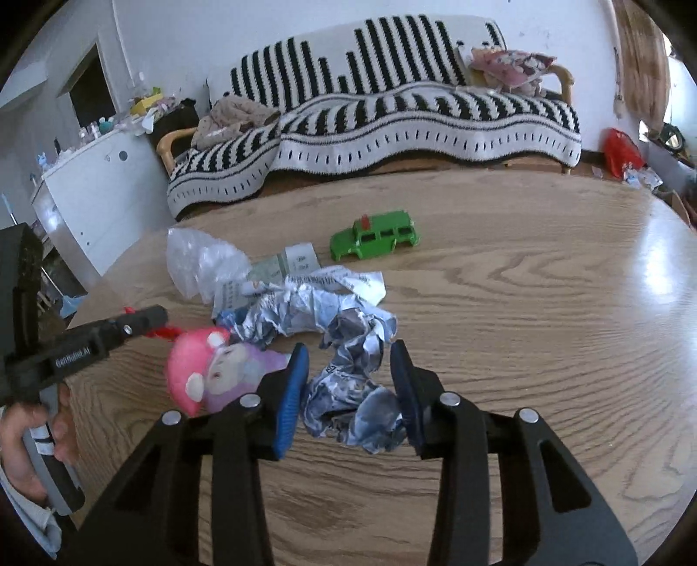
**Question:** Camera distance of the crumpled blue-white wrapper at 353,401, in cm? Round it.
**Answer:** Approx. 10 cm

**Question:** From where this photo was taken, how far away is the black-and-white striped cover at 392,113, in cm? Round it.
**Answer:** Approx. 69 cm

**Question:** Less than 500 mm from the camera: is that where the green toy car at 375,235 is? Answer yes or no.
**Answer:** Yes

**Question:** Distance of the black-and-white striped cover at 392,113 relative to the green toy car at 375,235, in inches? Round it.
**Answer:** Approx. 27 in

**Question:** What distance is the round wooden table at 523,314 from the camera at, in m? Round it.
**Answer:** Approx. 0.16 m

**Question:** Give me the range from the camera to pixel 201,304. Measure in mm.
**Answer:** Approx. 246 mm

